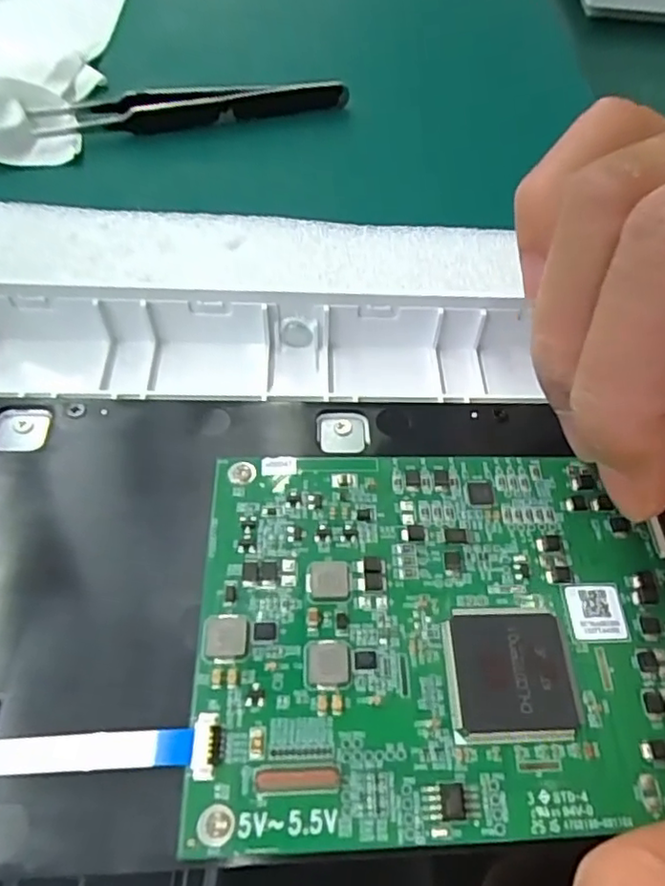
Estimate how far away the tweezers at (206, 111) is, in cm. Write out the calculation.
Edge pixels: (29, 119), (348, 99)
Actual size parallel to the image plane ≈ 12.0 cm
Apparent size = √((348 − 29)² + (119 − 99)²) = 320 px
Focal length ≈ 630 px
Distance from the camera = focal length × actual size ÷ apparent size = 630 × 12.0 ÷ 320 = 23.6 cm
